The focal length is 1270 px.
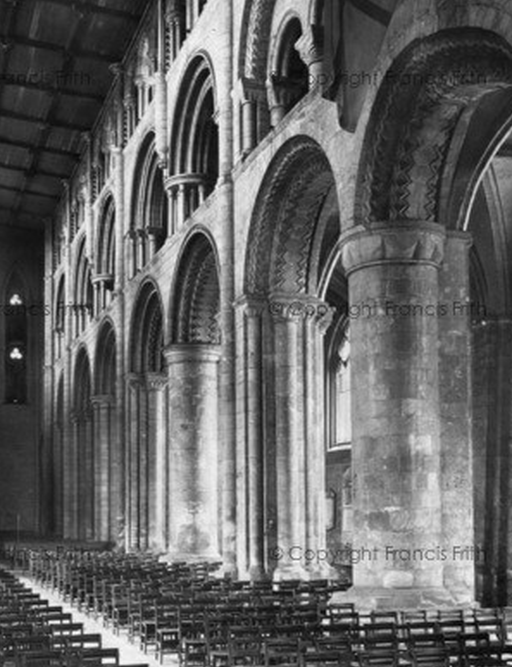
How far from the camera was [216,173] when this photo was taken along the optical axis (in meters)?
32.9

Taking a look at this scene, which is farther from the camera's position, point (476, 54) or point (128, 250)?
point (128, 250)

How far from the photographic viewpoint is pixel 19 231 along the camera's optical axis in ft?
198

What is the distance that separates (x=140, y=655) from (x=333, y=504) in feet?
74.0

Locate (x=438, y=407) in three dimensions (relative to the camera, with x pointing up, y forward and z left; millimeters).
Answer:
(-1158, 19980, -2855)

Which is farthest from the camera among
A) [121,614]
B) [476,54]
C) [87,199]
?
[87,199]

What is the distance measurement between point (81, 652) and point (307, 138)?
12.7m

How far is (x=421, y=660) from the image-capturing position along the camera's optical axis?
1258 cm

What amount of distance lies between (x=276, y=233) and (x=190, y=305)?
7.57m

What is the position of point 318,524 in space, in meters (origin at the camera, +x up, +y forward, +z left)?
(-3.95, 26.29, -1.28)

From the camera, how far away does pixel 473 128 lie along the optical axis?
1970 centimetres

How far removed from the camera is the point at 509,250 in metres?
28.4

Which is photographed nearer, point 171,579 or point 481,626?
point 481,626

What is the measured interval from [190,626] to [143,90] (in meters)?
23.9

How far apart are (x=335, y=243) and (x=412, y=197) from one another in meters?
9.68

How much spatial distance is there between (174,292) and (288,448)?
845cm

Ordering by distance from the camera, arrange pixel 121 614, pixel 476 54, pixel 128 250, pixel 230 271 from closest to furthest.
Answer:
pixel 476 54, pixel 121 614, pixel 230 271, pixel 128 250

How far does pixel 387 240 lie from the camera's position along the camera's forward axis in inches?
770

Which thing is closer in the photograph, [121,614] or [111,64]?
[121,614]

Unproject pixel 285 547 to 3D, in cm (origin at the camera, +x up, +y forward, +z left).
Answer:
(-437, 2603, -60)

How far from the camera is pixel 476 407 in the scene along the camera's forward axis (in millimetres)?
28999

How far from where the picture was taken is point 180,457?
3314 cm

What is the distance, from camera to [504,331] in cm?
2861
